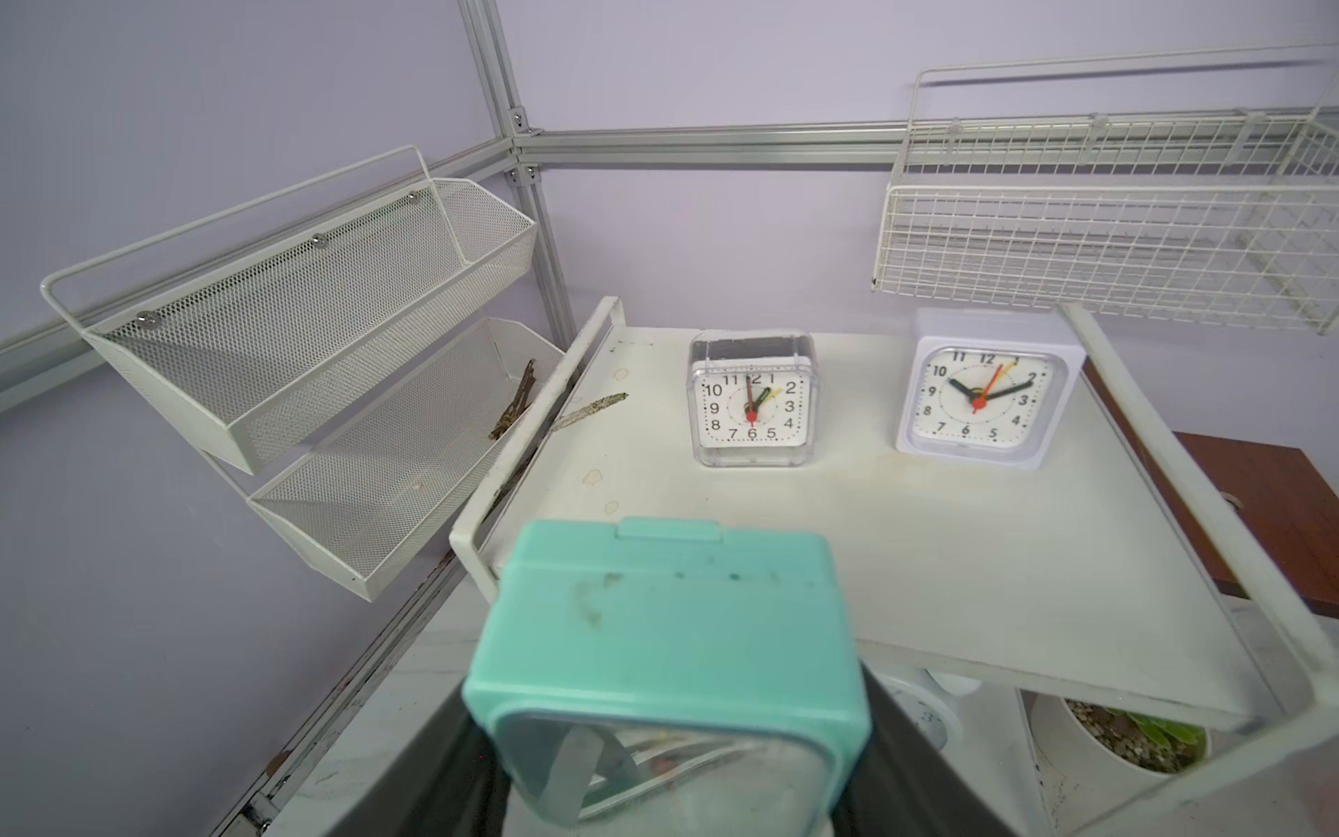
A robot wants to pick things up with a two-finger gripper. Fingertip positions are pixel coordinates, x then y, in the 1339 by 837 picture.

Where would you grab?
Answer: [[682, 387], [833, 421]]

